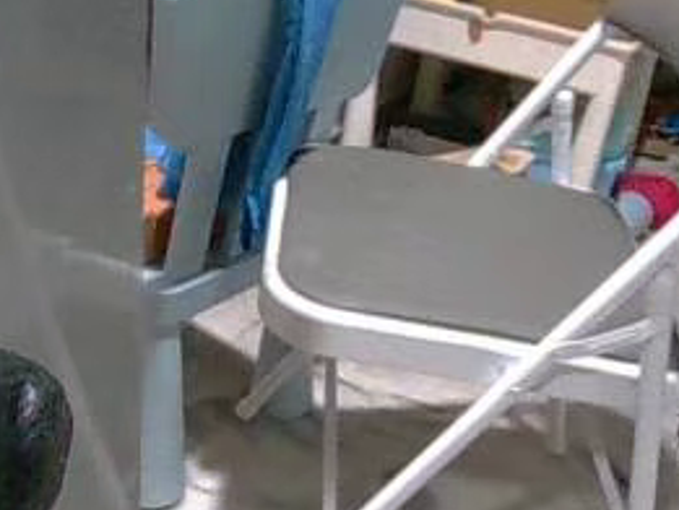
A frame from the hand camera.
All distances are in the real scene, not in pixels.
From the spot at (x=318, y=271) to the spot at (x=287, y=180) it is 18.1 centimeters.
Along the camera's viewing axis, the spot at (x=466, y=417) is 86.9 centimeters out.
The distance from the camera to the spot at (x=295, y=329) is 86.7 centimeters.
The real-world distance between the spot at (x=576, y=389) and the spot at (x=451, y=305) is approximately 12.5 centimeters.
The depth of the spot at (x=451, y=305) is 89.9 centimeters.
The spot at (x=318, y=271) lies at roughly 91.2 centimeters from the camera.
